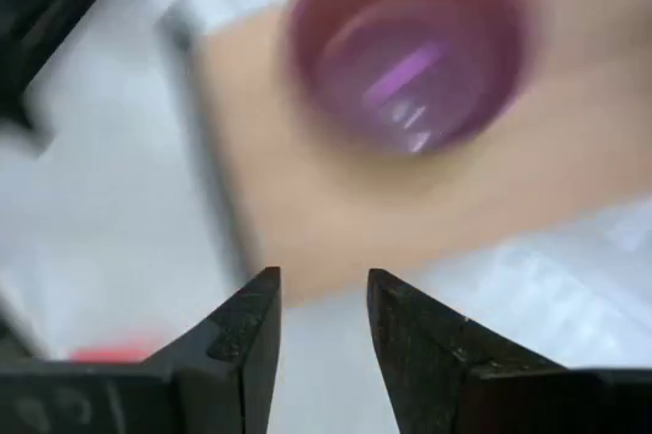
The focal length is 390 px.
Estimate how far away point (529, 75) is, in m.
0.23
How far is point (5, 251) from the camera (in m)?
0.49
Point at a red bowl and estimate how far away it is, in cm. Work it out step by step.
Location: (408, 61)
Edge pixels: (297, 74), (520, 74)
Span in pixels = 520 - 297 = 223 px
Actual span ~ 11.4 cm
Depth = focal length * actual span / span in pixels = 390 * 11.4 / 223 = 19.9 cm
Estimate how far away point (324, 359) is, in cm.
38.5
